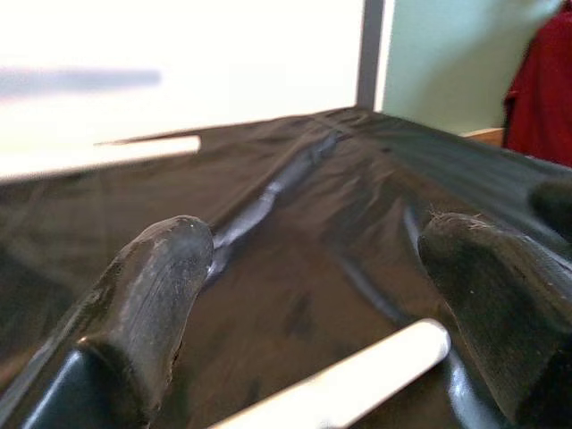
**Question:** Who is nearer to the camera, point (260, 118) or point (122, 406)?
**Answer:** point (122, 406)

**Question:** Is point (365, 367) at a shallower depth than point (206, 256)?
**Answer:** no

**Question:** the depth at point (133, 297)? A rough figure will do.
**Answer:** 62mm

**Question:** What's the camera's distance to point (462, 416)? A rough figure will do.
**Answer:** 191mm

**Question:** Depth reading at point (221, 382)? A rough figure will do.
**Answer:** 214mm

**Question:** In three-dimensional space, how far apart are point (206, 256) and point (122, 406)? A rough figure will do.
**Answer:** 41mm

